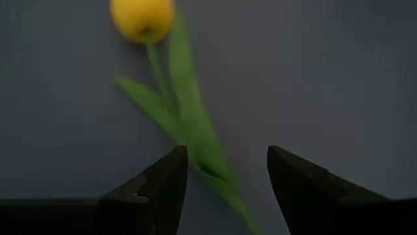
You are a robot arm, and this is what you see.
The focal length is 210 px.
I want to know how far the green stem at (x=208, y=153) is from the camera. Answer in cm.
11.8
